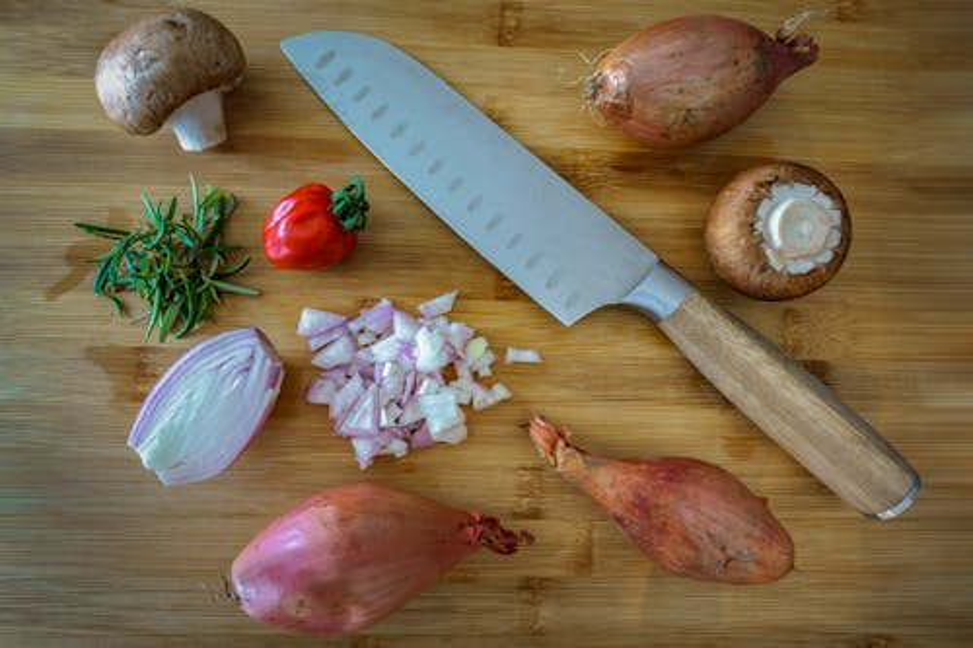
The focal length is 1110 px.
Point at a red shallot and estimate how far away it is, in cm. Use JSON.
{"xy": [355, 557], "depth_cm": 39.7}
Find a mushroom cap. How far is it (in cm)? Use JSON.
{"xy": [166, 67], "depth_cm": 40.9}
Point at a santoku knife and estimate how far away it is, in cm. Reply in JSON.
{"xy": [586, 253], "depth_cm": 43.5}
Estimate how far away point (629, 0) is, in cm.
46.2
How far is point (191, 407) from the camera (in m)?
0.42
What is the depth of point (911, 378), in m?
0.45
